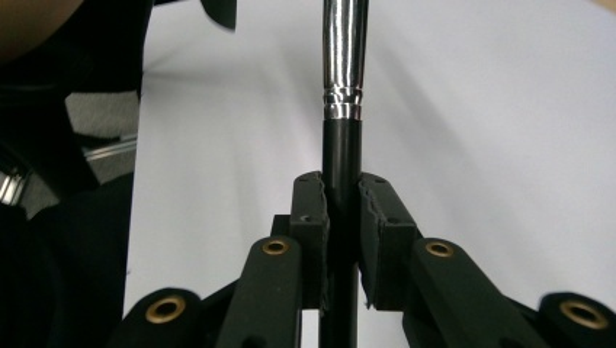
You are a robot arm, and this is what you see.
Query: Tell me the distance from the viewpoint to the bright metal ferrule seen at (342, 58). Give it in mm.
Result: 88 mm
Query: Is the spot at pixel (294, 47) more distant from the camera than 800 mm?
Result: no
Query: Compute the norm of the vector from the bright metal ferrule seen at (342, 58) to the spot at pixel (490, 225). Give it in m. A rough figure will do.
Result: 0.17 m
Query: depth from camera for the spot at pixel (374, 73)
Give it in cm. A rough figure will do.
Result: 31 cm
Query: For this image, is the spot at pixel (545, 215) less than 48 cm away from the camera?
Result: yes
